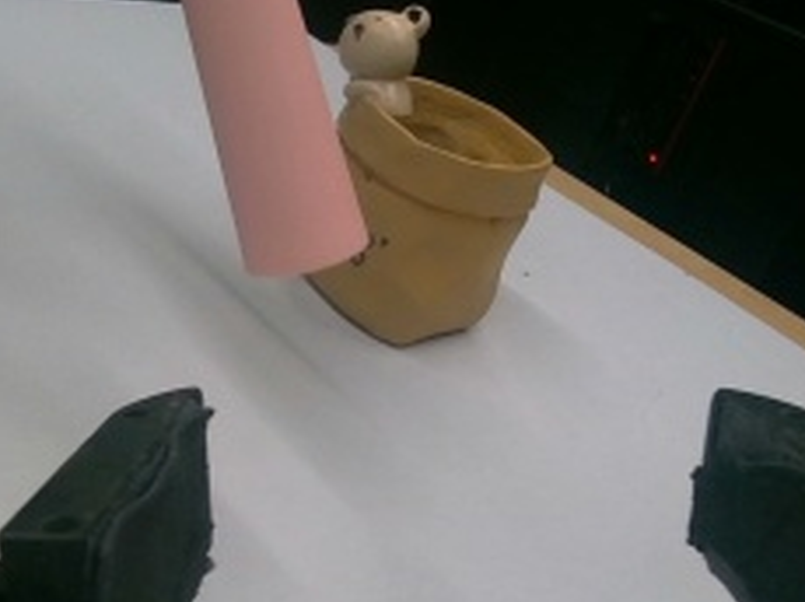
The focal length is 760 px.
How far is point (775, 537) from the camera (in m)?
0.083
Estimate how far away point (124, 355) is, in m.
0.240
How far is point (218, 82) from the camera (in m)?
0.173
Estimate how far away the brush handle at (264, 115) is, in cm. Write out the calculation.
Physical size ≈ 2.8 cm
Opposite edges: (211, 128), (327, 100)
Apparent size = √((327 - 211)² + (128 - 100)²) = 119 px
Depth = focal length × physical size / apparent size = 760 × 2.8 / 119 = 17.9 cm
